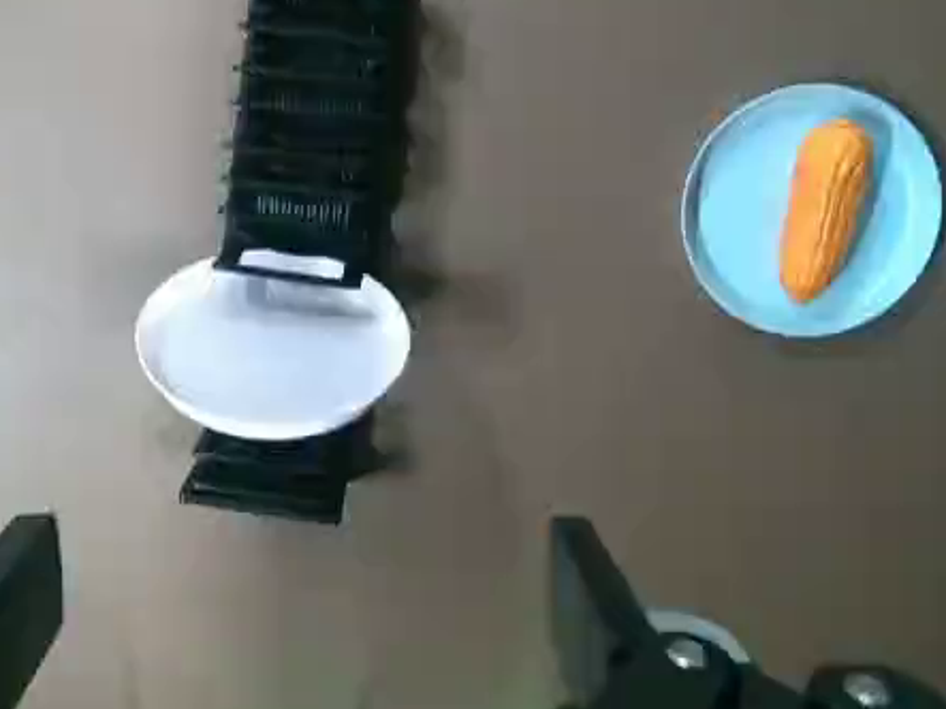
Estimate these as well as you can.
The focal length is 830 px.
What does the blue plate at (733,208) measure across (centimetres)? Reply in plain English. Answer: Probably around 18.2 cm.
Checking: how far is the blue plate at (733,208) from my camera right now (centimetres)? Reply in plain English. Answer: I'd estimate 61.8 cm.
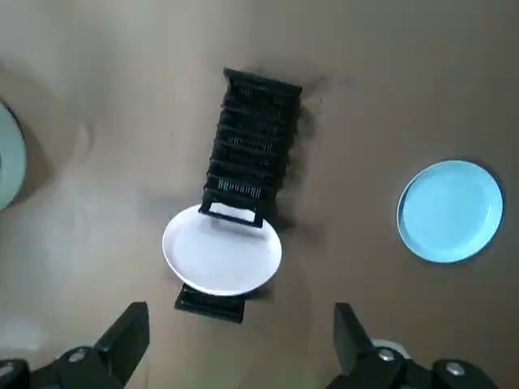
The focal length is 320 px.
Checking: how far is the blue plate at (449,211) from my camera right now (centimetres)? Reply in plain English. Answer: I'd estimate 56.3 cm.
